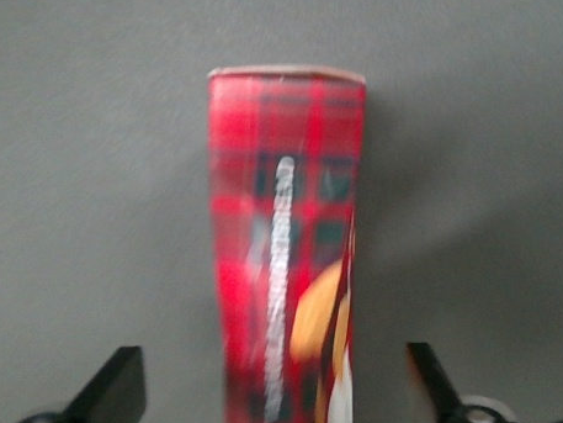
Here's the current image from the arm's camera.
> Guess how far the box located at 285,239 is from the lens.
13.6 cm
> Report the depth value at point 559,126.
20.5 cm
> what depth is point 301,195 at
13.4 cm
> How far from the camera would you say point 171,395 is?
25.1 cm
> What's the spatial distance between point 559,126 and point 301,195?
14.3 cm
